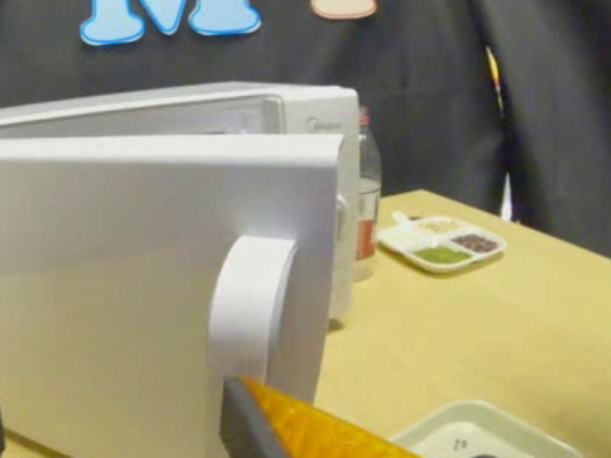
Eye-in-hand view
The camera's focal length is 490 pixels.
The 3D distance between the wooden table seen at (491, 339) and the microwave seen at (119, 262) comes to 0.447 meters.
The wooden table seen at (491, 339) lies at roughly 0.500 meters from the camera.
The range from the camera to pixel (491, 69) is 1.153 meters.
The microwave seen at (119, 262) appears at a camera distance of 0.189 meters.
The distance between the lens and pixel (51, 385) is 0.238 meters.
